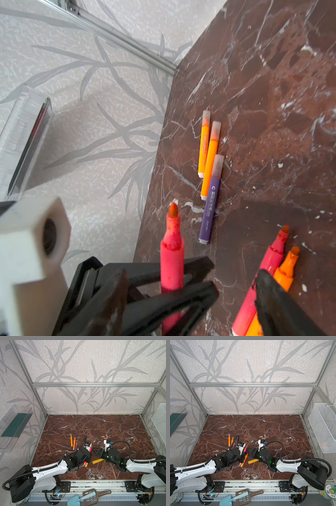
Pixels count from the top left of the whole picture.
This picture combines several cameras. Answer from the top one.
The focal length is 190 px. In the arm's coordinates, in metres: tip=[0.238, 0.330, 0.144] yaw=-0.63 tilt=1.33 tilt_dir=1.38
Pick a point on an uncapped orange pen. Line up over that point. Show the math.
Uncapped orange pen: at (286, 270)
Where the gripper would land: (330, 287)
Error right in the picture: about -0.028 m
Error up in the picture: about 0.014 m
Picture right, in the arm's axes = (cos(yaw), sin(yaw)) = (cos(-0.63), sin(-0.63)) = (0.808, -0.589)
Picture up, in the arm's axes = (-sin(yaw), cos(yaw)) = (0.589, 0.808)
Move = error right * picture right + error up * picture up = -0.028 * (0.808, -0.589) + 0.014 * (0.589, 0.808) = (-0.014, 0.028) m
New position = tip + move = (0.238, 0.330) + (-0.014, 0.028) = (0.224, 0.358) m
Distance to move = sqrt((-0.014)^2 + 0.028^2) = 0.031 m
Lined up before the move (within 0.02 m)? 0.031 >= 0.02, so no
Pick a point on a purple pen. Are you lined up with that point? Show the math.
Purple pen: at (211, 197)
Where the gripper would land: (330, 287)
Error right in the picture: about -0.120 m
Error up in the picture: about 0.122 m
Picture right, in the arm's axes = (cos(yaw), sin(yaw)) = (cos(-0.63), sin(-0.63)) = (0.808, -0.589)
Picture up, in the arm's axes = (-sin(yaw), cos(yaw)) = (0.589, 0.808)
Move = error right * picture right + error up * picture up = -0.120 * (0.808, -0.589) + 0.122 * (0.589, 0.808) = (-0.025, 0.169) m
New position = tip + move = (0.238, 0.330) + (-0.025, 0.169) = (0.213, 0.499) m
Distance to move = sqrt((-0.025)^2 + 0.169^2) = 0.171 m
Lined up (within 0.02 m)? 0.171 >= 0.02, so no
